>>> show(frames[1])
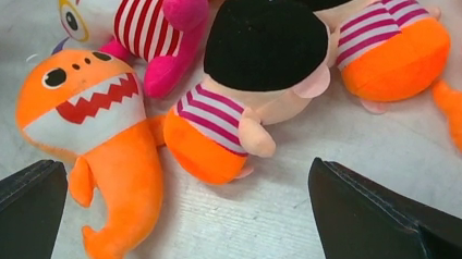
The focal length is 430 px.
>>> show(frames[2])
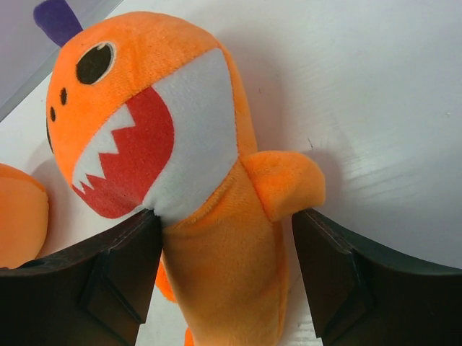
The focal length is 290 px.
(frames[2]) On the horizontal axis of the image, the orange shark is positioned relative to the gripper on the left.
